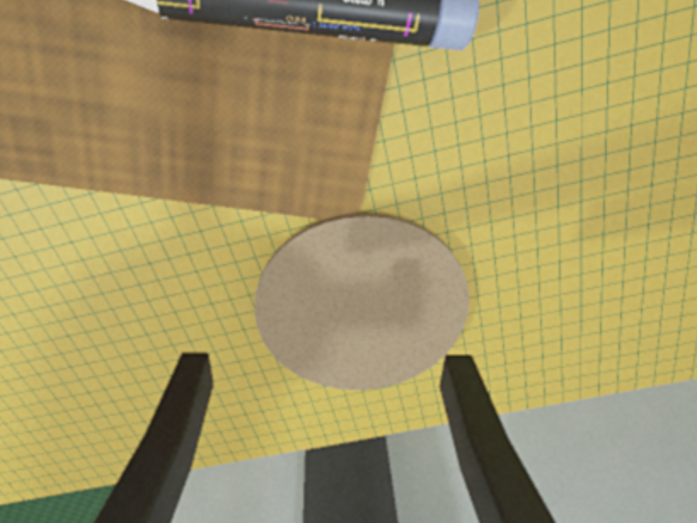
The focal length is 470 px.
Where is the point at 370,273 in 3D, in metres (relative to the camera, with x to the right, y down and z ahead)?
(0.010, 0.005, 0.208)

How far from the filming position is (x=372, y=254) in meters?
0.204

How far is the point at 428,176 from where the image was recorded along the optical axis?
0.193 meters

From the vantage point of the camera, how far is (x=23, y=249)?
200 mm

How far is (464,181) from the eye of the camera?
19.5 cm

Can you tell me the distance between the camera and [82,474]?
280 mm

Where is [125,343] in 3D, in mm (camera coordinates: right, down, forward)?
(-110, 40, 230)

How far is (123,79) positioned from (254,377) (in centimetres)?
15.3

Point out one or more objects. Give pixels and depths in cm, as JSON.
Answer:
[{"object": "coaster", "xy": [362, 302], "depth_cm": 21.6}, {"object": "marker", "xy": [297, 0], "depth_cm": 14.0}]

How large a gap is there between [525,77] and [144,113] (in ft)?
0.464

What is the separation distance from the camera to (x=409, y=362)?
0.237m

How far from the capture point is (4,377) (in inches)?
9.35

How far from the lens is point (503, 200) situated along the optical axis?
0.201 metres
